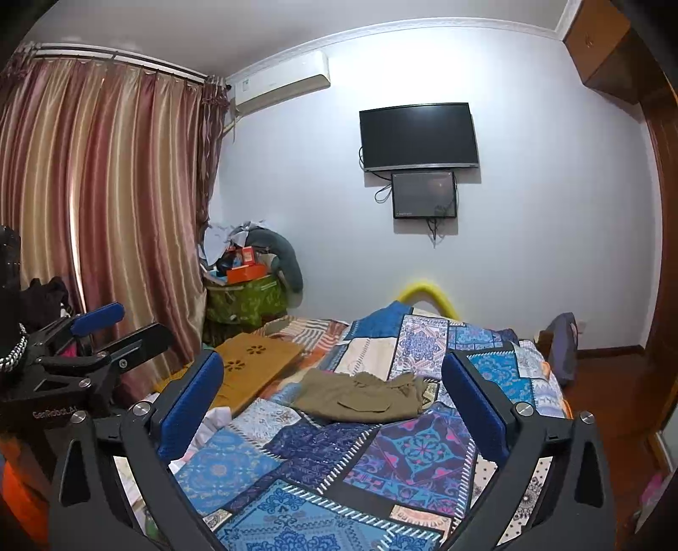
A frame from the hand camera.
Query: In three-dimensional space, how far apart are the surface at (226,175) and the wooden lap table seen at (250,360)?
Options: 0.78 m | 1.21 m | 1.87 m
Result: 1.87 m
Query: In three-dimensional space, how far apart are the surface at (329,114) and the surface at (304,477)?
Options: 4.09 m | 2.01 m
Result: 2.01 m
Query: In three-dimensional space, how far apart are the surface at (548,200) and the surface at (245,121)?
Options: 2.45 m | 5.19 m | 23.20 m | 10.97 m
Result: 2.45 m
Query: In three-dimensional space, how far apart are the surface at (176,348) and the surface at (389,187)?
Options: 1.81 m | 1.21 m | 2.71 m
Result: 1.81 m
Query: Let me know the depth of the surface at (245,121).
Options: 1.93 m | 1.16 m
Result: 1.93 m
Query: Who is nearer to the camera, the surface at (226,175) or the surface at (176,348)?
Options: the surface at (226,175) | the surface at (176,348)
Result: the surface at (176,348)
